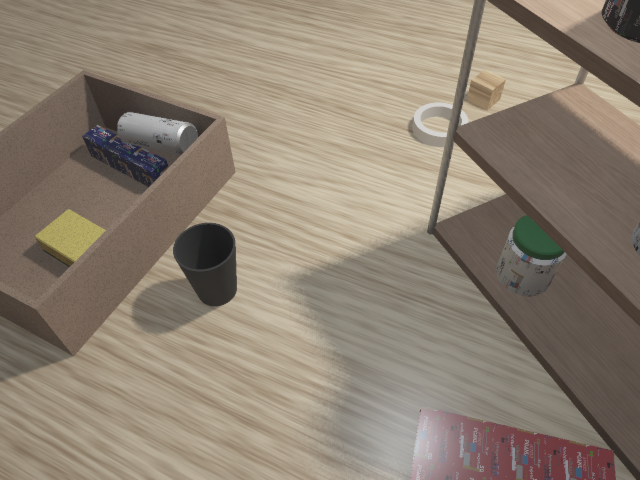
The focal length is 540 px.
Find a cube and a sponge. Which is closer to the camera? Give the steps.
Cube: at (486, 89), depth ≈ 102.1 cm
Sponge: at (68, 237), depth ≈ 81.8 cm
Depths: 81.8 < 102.1
Closer to the camera: sponge
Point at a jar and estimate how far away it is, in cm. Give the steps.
Position in the image: (528, 259)
Endpoints: (505, 246), (555, 273)
Apparent size = √((555 - 505)² + (273 - 246)²) = 57 px
Physical size ≈ 7.3 cm
Distance = focal length · physical size / apparent size = 540 · 7.3 / 57 = 69.2 cm
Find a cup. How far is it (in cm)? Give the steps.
Position in the image: (207, 254)
Endpoints: (203, 223), (206, 304)
Apparent size = √((206 - 203)² + (304 - 223)²) = 81 px
Physical size ≈ 11.6 cm
Distance = focal length · physical size / apparent size = 540 · 11.6 / 81 = 77.3 cm
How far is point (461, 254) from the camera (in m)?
0.810
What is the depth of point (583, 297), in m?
0.758
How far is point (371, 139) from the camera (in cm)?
100.4
